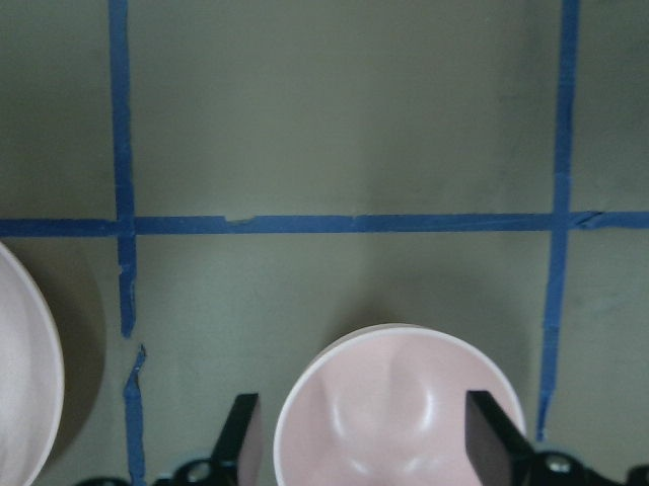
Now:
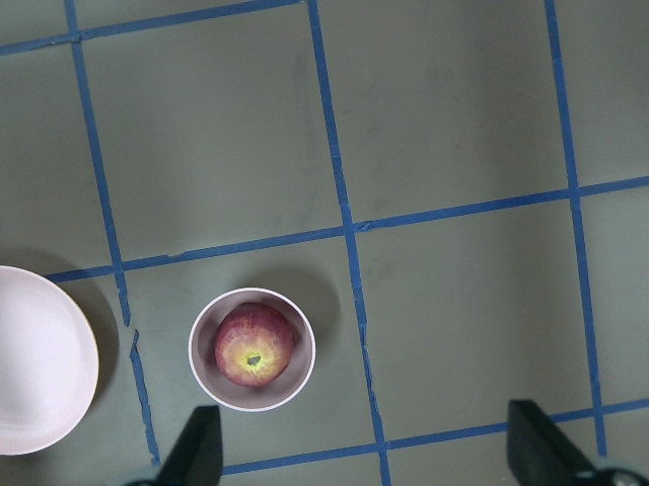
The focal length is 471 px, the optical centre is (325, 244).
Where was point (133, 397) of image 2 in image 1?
[118, 464]
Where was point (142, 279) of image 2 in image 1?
[168, 255]
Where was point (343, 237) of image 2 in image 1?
[548, 233]
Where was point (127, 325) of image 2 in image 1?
[126, 335]
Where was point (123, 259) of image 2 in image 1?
[138, 213]
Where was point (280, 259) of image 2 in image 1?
[428, 257]
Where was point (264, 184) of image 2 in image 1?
[426, 114]
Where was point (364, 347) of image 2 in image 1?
[542, 431]
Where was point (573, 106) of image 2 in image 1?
out of view
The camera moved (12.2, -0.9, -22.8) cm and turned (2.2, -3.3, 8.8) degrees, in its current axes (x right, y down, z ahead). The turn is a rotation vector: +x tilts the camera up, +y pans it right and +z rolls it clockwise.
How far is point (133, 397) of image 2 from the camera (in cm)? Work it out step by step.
Same point in image 1: (118, 464)
Lens distortion: small
Without the rotation = (118, 464) rotated by (-2.2, 3.3, -8.8) degrees = (183, 509)
Disparity in y = 509 − 397 = 112 px
Pixels from centre = 509 − 244 = 265 px
Depth = (focal length × move down − pixels from centre × move ahead) / disparity = (471 × (-0.9) − 265 × (-22.8)) / 112 = (-423.9 − (-6042)) / 112 = 5618.1 / 112 = 50.2 cm
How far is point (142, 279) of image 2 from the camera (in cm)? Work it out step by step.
Same point in image 1: (168, 255)
Lens distortion: small
Without the rotation = (168, 255) rotated by (-2.2, 3.3, -8.8) degrees = (202, 294)
Disparity in x = 202 − 142 = 60 px
Pixels from centre = 202 − 325 = -123 px
Depth = (focal length × move right − pixels from centre × move ahead) / disparity = (471 × 12.2 − (-123) × (-22.8)) / 60 = (5746.2 − 2804.4) / 60 = 2941.8 / 60 = 49.0 cm
